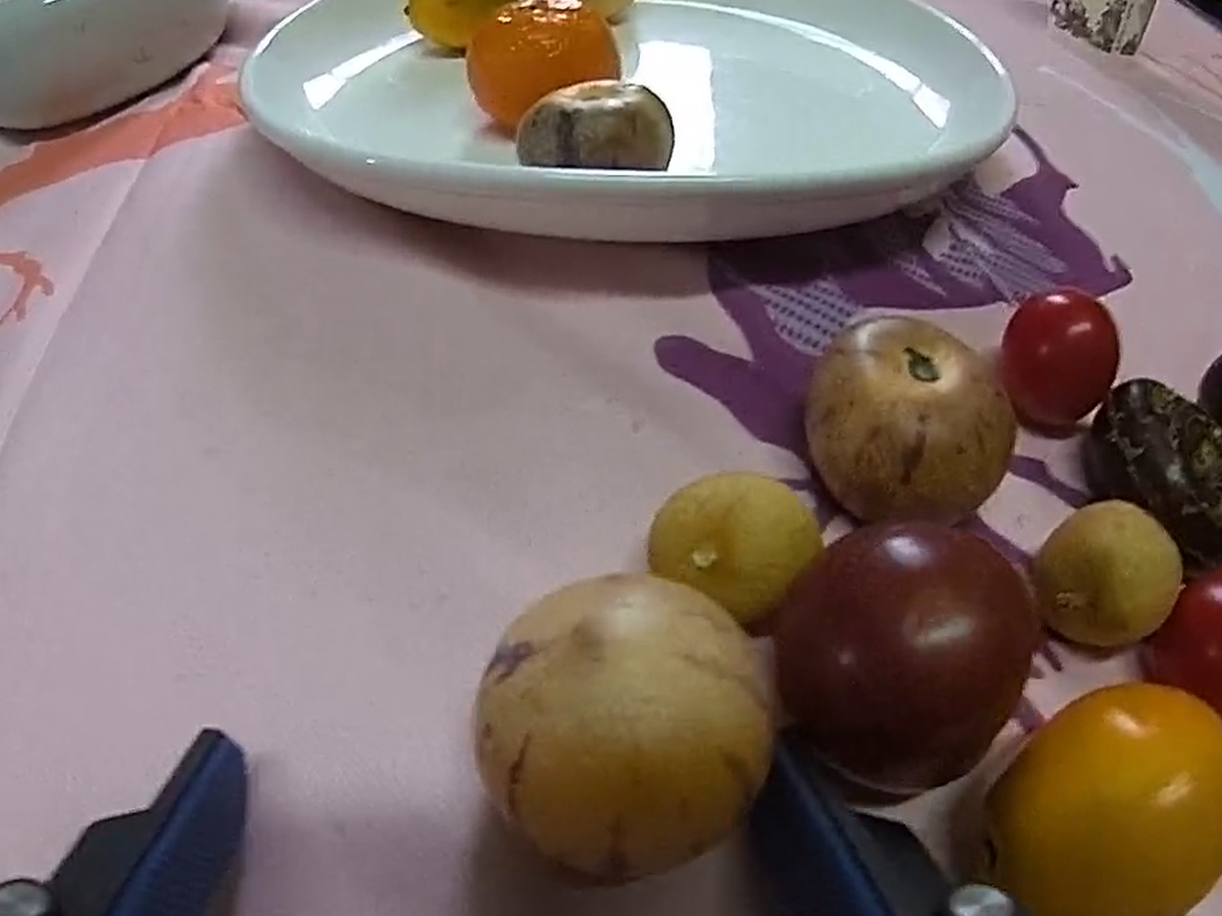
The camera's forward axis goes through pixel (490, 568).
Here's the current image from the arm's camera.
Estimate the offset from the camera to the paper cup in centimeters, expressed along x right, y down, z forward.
(30.3, -26.0, 27.0)

